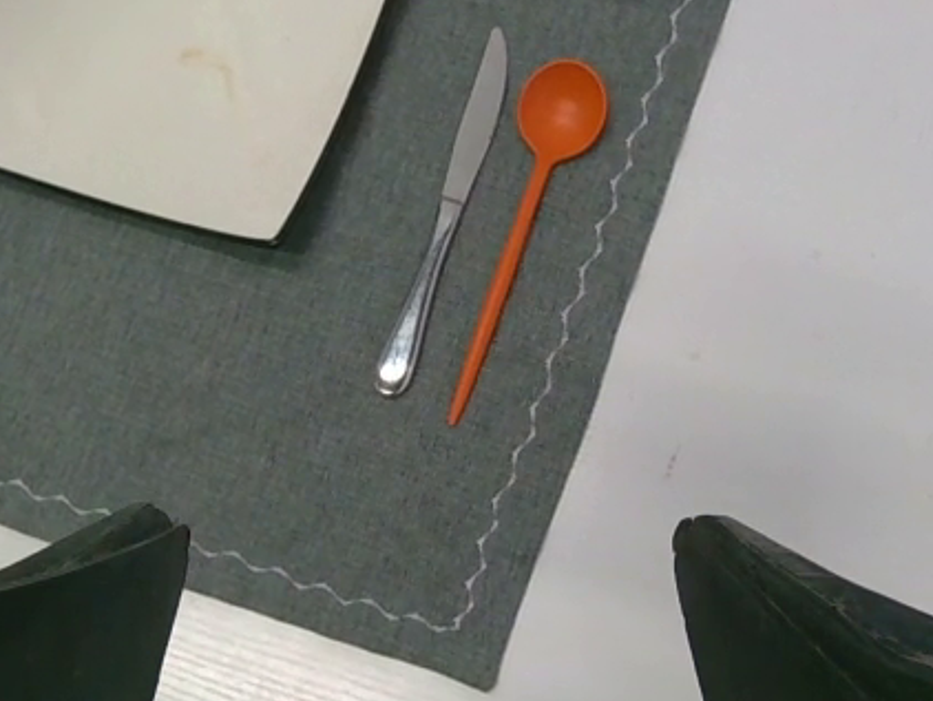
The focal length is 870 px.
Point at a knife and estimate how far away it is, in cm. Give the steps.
Position in the image: (487, 93)
Endpoints: (387, 394), (505, 39)
Apparent span = √((505 − 387)² + (394 − 39)²) = 374 px
Actual span ≈ 18.3 cm
Depth = focal length × actual span ÷ apparent span = 870 × 18.3 ÷ 374 = 42.6 cm
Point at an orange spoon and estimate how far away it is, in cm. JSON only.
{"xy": [562, 111], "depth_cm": 40.3}
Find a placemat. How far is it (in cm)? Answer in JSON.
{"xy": [36, 359], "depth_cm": 42.0}
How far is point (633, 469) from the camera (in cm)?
38.4
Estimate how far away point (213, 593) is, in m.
0.393
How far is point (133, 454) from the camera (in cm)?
40.8
